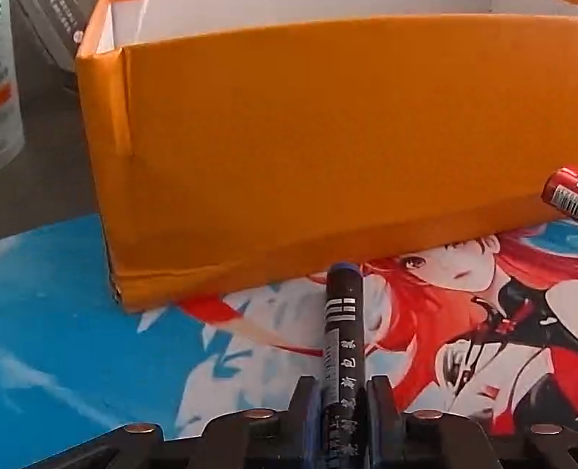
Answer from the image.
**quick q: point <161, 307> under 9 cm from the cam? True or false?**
False.

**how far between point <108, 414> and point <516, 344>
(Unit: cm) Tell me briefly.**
Measured point to point, point <108, 414> and point <516, 344> are 14.7 cm apart.

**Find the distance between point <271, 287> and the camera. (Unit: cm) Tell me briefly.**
Point <271, 287> appears at a camera distance of 21.9 cm.

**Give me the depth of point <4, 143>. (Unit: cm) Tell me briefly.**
From the viewpoint of this photo, point <4, 143> is 33.7 cm away.

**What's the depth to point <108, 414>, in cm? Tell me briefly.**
In this image, the depth of point <108, 414> is roughly 17.1 cm.

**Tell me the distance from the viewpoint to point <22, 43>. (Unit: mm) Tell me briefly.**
Measured from the camera, point <22, 43> is 406 mm away.

